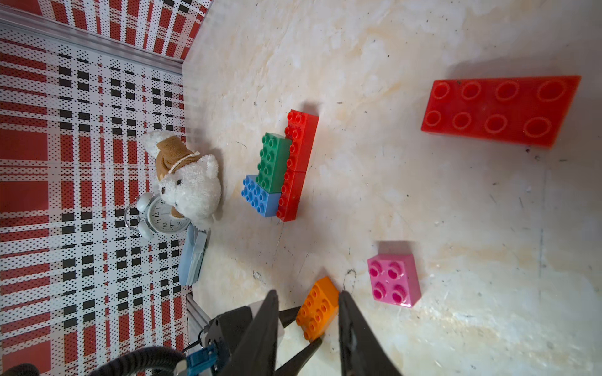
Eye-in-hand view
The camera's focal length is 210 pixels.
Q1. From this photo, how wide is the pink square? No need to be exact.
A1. Approx. 4 cm

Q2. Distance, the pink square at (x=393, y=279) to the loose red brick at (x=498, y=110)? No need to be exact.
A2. Approx. 12 cm

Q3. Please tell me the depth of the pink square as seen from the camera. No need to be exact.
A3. Approx. 16 cm

